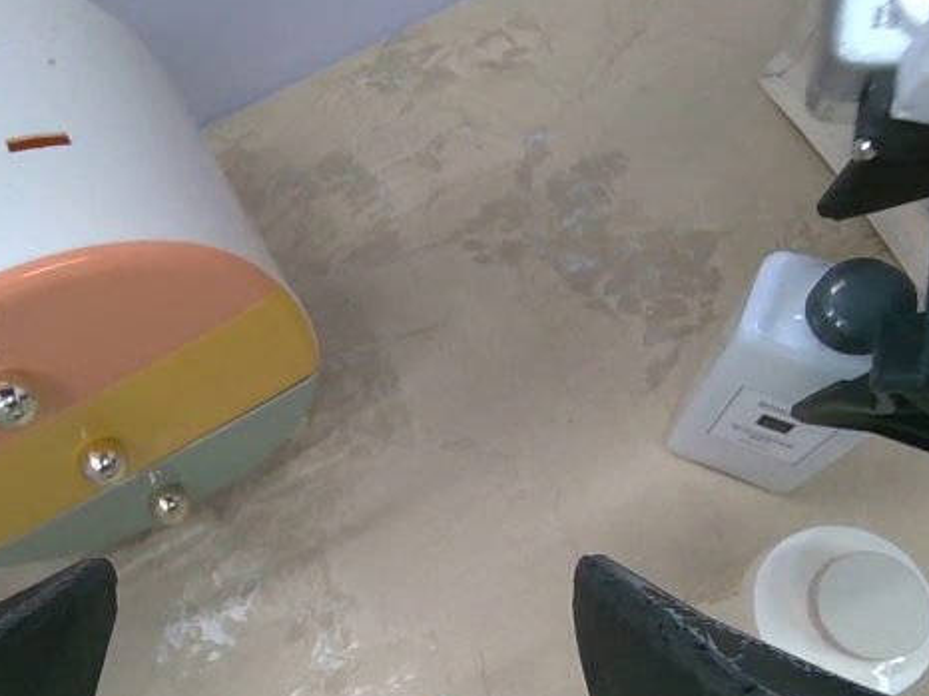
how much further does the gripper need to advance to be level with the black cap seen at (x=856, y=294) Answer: Along where the gripper points, the separation between its tips and the black cap seen at (x=856, y=294) is 15.2 centimeters.
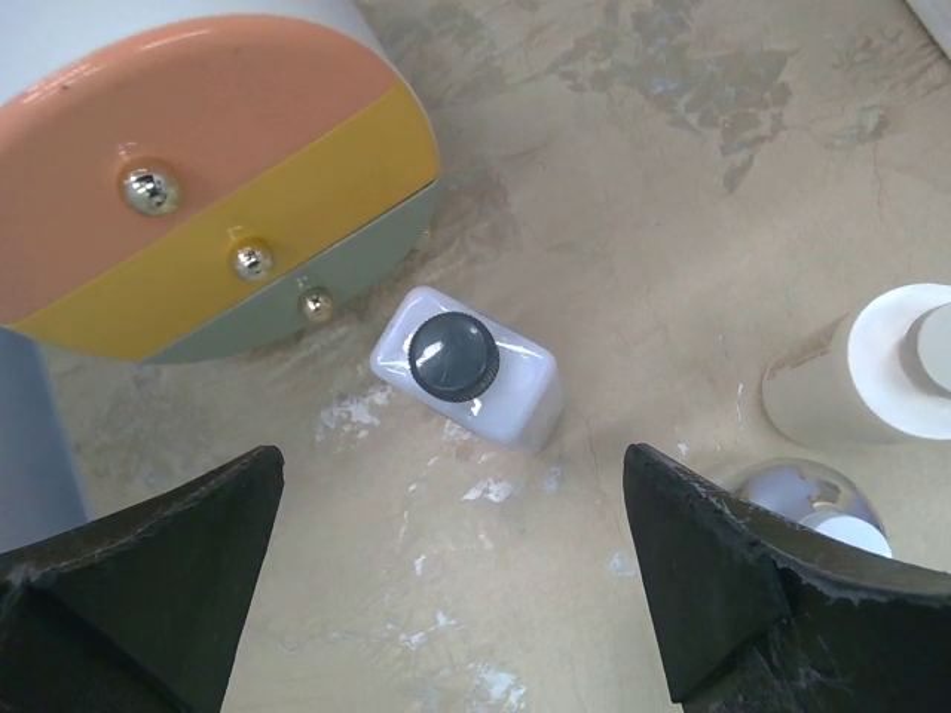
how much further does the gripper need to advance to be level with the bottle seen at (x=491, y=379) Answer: Along where the gripper points, the separation between its tips and the bottle seen at (x=491, y=379) is 7.0 centimeters.
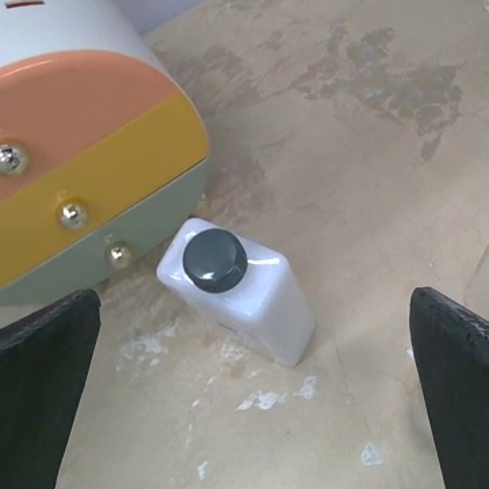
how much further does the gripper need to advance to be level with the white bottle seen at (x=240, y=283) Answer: Along where the gripper points, the separation between its tips and the white bottle seen at (x=240, y=283) is 9.4 centimeters.
